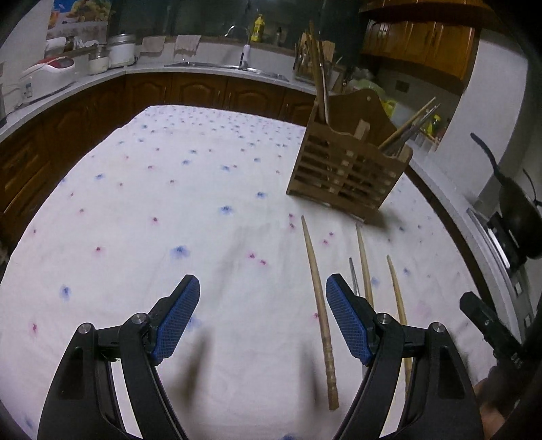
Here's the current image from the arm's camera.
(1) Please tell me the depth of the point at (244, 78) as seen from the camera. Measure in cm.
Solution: Roughly 100.7 cm.
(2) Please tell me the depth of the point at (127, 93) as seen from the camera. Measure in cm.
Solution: Roughly 97.0 cm.
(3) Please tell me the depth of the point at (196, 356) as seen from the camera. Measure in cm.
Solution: Roughly 13.1 cm.
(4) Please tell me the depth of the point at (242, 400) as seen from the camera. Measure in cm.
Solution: Roughly 11.3 cm.
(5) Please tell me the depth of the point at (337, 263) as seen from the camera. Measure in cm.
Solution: Roughly 22.8 cm.
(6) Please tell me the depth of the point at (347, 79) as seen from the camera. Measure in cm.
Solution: Roughly 123.4 cm.
